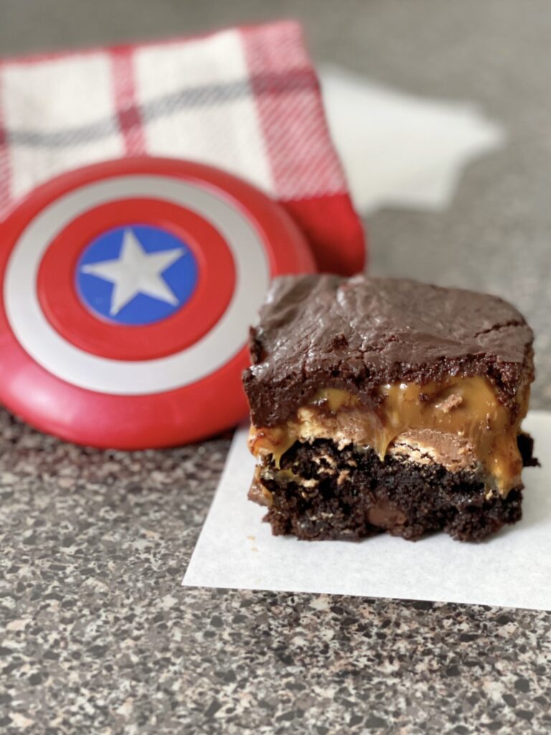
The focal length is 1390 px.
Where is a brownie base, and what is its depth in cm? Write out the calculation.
Location: (380, 497)
Opposite edges: (252, 494), (519, 506)
Span in the image = √((519 - 252)² + (506 - 494)²) = 267 px
True span ≈ 6.2 cm
Depth = focal length × true span / span in the image = 1390 × 6.2 / 267 = 32.3 cm
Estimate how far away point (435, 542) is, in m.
0.323
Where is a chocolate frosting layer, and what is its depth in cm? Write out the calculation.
Location: (377, 341)
Opposite edges: (250, 347), (529, 332)
Span in the image = √((529 - 250)² + (347 - 332)²) = 279 px
True span ≈ 6.4 cm
Depth = focal length × true span / span in the image = 1390 × 6.4 / 279 = 31.9 cm
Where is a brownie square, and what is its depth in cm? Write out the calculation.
Location: (389, 408)
Opposite edges: (243, 381), (529, 441)
Span in the image = √((529 - 243)² + (441 - 381)²) = 292 px
True span ≈ 6.7 cm
Depth = focal length × true span / span in the image = 1390 × 6.7 / 292 = 31.9 cm
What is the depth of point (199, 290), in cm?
37.3
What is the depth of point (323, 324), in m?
0.321
